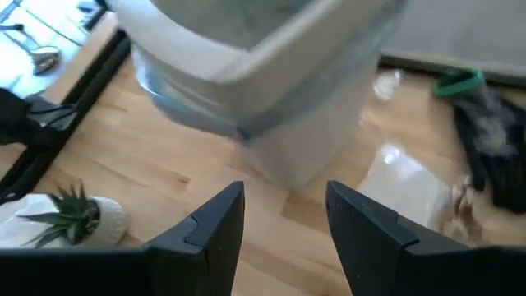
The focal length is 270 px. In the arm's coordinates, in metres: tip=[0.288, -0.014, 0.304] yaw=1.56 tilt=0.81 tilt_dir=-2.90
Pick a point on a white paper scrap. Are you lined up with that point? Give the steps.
White paper scrap: pixel (403, 185)
Where the gripper would land if it went straight down: (325, 246)
Offset right in the image ≈ 0.122 m
Offset up in the image ≈ 0.084 m
Image right, in the arm's axes = (cos(yaw), sin(yaw)) = (cos(1.56), sin(1.56)) = (0.011, 1.000)
Image up, in the arm's axes = (-sin(yaw), cos(yaw)) = (-1.000, 0.011)
Move = offset right · image right + offset up · image up = 0.122 · (0.011, 1.000) + 0.084 · (-1.000, 0.011) = (-0.083, 0.123) m
Target = tip + move = (0.288, -0.014) + (-0.083, 0.123) = (0.205, 0.109) m
Distance to move = √((-0.083)² + 0.123²) = 0.148 m
Lined up (within 0.02 m)? 0.148 ≥ 0.02, so no
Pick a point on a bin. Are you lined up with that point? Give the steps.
Bin: pixel (271, 75)
Where the gripper would land if it went straight down: (325, 246)
Offset right in the image ≈ -0.011 m
Offset up in the image ≈ 0.079 m
Image right, in the arm's axes = (cos(yaw), sin(yaw)) = (cos(1.56), sin(1.56)) = (0.011, 1.000)
Image up, in the arm's axes = (-sin(yaw), cos(yaw)) = (-1.000, 0.011)
Move = offset right · image right + offset up · image up = -0.011 · (0.011, 1.000) + 0.079 · (-1.000, 0.011) = (-0.079, -0.010) m
Target = tip + move = (0.288, -0.014) + (-0.079, -0.010) = (0.209, -0.024) m
Distance to move = √((-0.079)² + (-0.010)²) = 0.080 m
Lined up (within 0.02 m)? 0.080 ≥ 0.02, so no
